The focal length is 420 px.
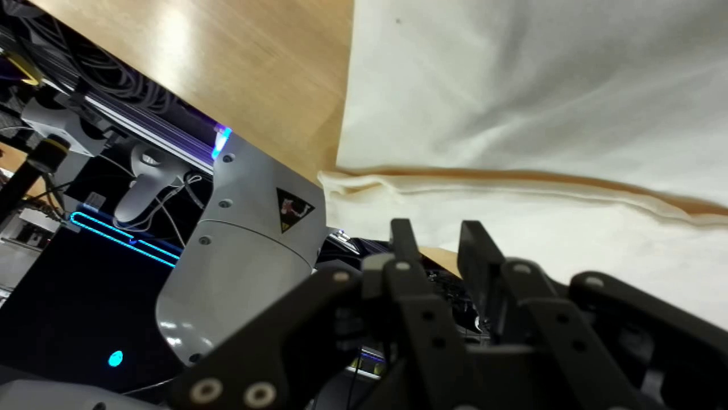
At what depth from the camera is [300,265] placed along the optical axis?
14.45 inches

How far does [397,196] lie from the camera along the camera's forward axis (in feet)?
0.65

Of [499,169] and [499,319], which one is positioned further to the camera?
[499,169]

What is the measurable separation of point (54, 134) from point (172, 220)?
0.813 ft

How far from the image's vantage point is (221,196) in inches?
14.38

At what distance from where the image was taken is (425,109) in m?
0.16

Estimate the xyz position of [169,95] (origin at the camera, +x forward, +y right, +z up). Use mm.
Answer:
(399, -186, 105)

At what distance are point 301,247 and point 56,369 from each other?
0.69 m

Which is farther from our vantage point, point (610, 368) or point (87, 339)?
point (87, 339)

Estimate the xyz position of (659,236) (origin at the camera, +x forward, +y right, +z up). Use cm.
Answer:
(19.5, 13.8, -1.4)

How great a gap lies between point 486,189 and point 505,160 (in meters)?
0.02

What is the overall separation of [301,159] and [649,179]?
0.642 feet

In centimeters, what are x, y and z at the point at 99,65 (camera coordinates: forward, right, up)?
(40.2, -25.5, 13.5)

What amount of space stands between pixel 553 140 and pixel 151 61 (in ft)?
0.72

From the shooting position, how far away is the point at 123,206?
63.0 centimetres

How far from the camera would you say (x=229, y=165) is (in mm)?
378

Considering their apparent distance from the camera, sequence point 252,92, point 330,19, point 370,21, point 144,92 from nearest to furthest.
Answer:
point 370,21, point 330,19, point 252,92, point 144,92

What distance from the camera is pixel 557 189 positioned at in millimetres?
177

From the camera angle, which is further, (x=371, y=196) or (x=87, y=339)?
(x=87, y=339)

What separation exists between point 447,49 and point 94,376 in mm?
922

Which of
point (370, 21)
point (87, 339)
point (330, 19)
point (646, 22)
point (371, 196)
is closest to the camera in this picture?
point (646, 22)

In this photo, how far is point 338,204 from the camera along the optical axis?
0.794 ft

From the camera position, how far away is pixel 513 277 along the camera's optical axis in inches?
4.96
